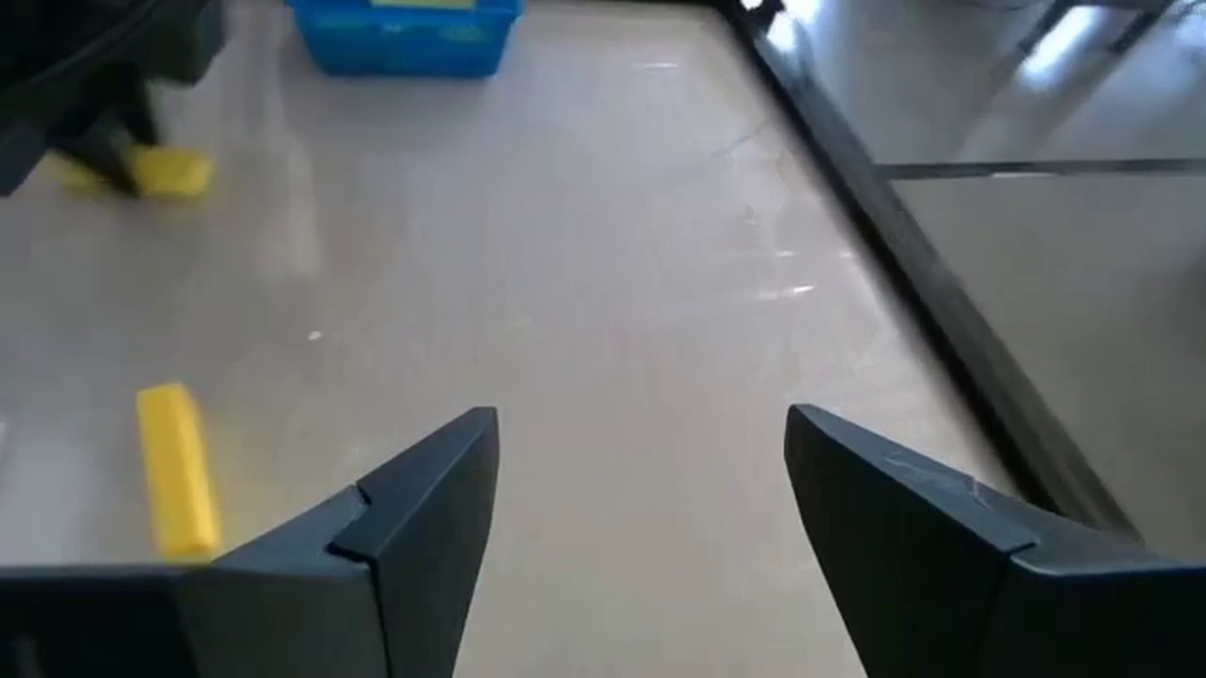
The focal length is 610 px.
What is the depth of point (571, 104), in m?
0.46
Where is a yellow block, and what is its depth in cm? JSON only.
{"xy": [170, 422], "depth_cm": 25.1}
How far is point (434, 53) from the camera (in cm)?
42.5
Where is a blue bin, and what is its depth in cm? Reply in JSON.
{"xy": [366, 40], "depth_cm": 40.5}
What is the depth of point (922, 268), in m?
0.41
